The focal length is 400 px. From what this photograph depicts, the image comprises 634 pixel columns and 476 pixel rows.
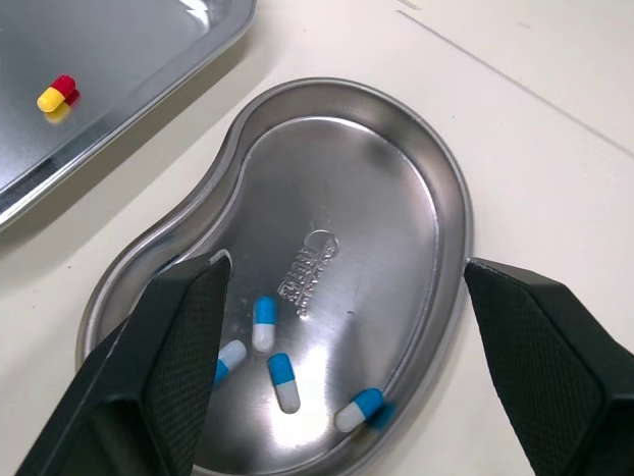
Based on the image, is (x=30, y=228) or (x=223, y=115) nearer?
(x=30, y=228)

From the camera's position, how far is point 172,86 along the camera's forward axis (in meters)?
0.163

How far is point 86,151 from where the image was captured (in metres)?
0.144

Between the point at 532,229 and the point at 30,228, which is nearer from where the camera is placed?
the point at 30,228

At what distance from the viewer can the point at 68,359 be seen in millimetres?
138

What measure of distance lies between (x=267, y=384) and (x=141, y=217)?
84 mm

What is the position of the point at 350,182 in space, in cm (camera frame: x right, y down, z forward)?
(1.5, -2.6, 18.7)

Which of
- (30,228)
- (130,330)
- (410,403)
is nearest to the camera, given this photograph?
(130,330)

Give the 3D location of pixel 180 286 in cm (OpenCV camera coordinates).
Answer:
(-2.5, 0.9, 7.4)

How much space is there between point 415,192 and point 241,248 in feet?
0.284

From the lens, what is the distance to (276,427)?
0.462ft

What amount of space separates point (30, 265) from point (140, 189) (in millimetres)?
49

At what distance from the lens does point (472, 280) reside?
99mm

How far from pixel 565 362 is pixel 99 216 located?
16.3cm

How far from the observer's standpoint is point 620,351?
6.1cm

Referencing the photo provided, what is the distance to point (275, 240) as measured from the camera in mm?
170

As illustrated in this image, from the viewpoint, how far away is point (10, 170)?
160mm

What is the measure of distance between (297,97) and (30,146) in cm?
11.6

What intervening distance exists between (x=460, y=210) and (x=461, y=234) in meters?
0.012

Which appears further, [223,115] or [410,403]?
[223,115]

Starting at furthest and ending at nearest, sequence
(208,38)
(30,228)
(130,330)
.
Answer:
(208,38) → (30,228) → (130,330)

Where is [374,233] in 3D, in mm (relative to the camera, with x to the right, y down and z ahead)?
(26, -2, 180)

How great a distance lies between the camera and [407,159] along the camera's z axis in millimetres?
194
